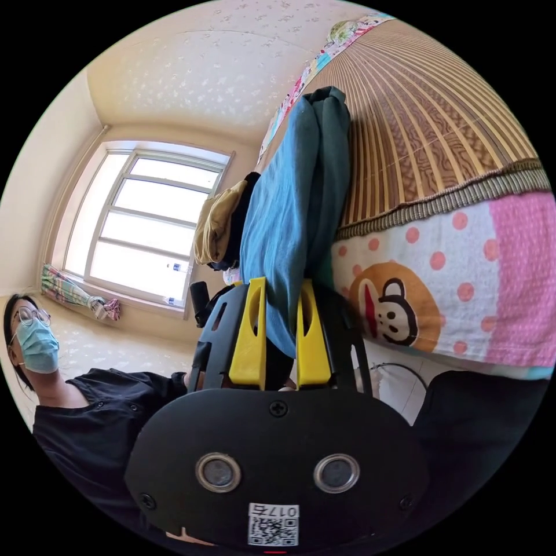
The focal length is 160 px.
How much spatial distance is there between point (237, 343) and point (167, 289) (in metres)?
1.734

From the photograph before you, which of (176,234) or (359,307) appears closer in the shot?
(359,307)

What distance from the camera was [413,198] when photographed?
0.067 m

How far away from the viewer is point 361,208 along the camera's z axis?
107 millimetres

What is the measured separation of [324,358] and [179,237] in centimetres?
182.2

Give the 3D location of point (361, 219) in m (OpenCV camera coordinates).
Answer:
(0.061, -0.048, 0.106)

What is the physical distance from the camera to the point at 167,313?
135.3cm

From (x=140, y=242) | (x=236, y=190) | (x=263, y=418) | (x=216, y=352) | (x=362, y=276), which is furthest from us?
(x=140, y=242)

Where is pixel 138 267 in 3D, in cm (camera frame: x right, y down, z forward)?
(-144.8, -17.7, 130.1)

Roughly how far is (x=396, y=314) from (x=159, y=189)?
2.195m

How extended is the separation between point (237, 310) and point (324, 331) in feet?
0.157

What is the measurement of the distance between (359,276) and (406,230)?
45 millimetres

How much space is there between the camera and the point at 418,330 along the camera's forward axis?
72 millimetres

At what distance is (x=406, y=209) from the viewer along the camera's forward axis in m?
0.071

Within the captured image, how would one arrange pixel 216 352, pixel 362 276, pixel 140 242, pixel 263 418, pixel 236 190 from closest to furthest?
pixel 263 418
pixel 216 352
pixel 362 276
pixel 236 190
pixel 140 242

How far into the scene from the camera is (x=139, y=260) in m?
1.304

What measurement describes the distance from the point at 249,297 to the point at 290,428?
0.072 metres

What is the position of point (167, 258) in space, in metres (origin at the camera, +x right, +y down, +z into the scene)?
(-1.128, -0.261, 1.409)

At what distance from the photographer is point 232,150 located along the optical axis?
1.419 m

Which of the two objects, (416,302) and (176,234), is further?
(176,234)

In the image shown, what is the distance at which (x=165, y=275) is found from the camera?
140.7 cm

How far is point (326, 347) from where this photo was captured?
6.9 cm

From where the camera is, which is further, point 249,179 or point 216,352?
point 249,179
